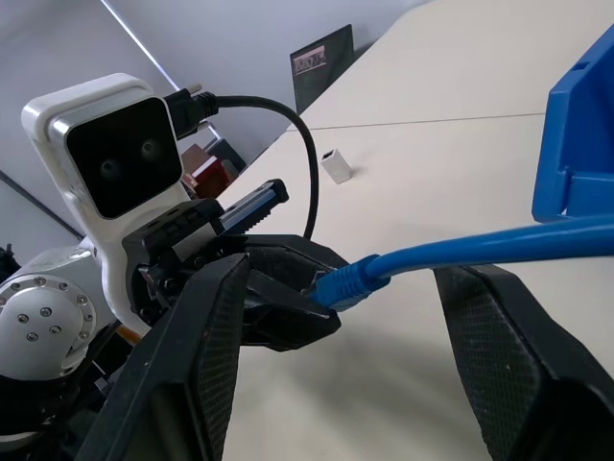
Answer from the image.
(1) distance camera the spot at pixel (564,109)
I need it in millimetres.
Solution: 161mm
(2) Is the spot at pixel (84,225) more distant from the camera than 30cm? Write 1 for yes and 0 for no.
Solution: 0
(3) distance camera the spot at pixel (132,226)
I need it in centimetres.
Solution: 15.5cm
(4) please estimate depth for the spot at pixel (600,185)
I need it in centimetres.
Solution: 15.6cm
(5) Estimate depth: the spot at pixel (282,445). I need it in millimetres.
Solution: 234mm
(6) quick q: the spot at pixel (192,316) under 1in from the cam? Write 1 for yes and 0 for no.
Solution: 0
